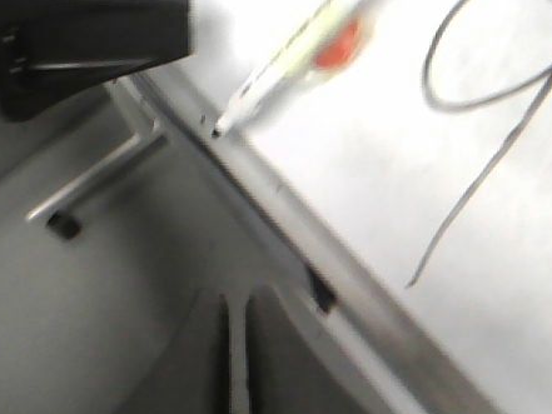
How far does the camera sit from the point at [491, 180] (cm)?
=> 23.7 cm
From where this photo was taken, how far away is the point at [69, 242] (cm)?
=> 134.4 cm
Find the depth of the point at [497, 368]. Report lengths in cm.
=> 25.1 cm
